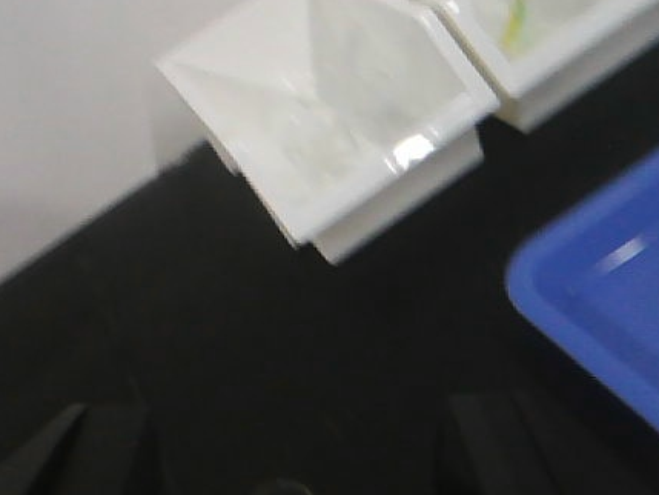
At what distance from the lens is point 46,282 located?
69.1 cm

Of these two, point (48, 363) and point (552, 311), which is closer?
point (552, 311)

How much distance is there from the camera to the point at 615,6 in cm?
50.4

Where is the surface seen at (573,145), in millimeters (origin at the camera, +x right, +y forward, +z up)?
(162, 513, 68)

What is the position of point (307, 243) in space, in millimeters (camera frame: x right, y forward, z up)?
(-15, 561, 3)

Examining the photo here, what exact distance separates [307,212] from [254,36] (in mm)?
220

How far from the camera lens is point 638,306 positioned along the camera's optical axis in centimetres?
40.7

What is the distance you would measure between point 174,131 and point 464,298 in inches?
14.00

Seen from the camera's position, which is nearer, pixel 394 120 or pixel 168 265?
pixel 394 120

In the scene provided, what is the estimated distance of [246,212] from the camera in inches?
24.73

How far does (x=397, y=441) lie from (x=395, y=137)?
0.228 m

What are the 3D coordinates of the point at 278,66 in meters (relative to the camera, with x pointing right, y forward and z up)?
(-0.042, 0.641, 0.153)

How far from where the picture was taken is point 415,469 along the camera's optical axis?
0.400 m

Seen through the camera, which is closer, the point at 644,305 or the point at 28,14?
the point at 644,305

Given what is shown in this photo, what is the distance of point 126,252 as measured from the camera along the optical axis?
0.664 meters

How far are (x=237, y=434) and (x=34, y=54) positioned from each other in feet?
1.196

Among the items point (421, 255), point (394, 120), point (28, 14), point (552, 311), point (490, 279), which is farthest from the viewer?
point (28, 14)

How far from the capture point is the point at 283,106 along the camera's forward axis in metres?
0.651

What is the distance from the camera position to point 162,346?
55.7 cm

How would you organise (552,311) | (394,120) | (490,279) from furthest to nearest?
(394,120)
(490,279)
(552,311)

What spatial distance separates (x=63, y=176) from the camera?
0.676 metres

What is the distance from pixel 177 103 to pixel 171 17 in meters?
0.077

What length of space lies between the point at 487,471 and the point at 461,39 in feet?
1.388
